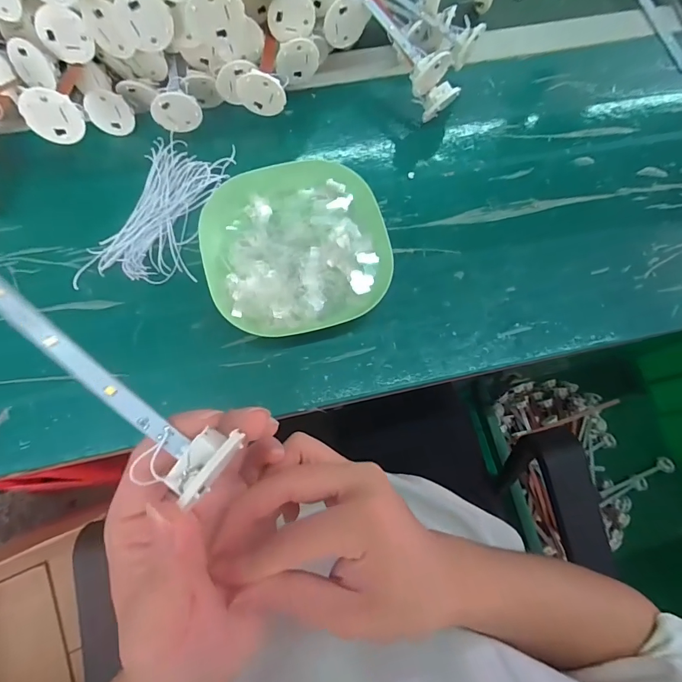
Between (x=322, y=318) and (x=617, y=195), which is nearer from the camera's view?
(x=322, y=318)

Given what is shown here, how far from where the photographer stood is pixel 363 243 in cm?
33.3

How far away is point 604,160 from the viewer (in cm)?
37.8

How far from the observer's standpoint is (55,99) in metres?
0.28

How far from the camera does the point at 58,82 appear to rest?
1.080 ft

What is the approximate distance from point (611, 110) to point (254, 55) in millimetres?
339

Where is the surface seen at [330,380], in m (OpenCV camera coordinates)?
(-0.009, 0.031, 0.317)

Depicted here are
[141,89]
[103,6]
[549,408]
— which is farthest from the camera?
[549,408]

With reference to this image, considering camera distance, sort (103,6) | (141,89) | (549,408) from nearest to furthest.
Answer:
1. (103,6)
2. (141,89)
3. (549,408)

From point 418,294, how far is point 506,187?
135 millimetres

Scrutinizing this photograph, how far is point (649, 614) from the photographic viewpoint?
292 mm

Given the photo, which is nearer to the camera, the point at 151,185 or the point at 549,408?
the point at 151,185

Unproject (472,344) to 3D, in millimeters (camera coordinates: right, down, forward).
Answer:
(106, 3, 327)

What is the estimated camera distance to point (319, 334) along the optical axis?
327 millimetres

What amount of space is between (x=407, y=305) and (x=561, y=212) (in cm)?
17.0

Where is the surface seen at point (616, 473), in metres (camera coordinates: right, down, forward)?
(0.800, 0.384, 1.174)

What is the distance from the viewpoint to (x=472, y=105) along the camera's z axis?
0.40 metres

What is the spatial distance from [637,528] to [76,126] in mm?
1537

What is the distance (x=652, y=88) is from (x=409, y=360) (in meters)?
0.38

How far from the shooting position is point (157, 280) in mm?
329

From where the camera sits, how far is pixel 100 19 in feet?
1.00

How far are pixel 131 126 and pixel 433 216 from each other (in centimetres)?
28.3
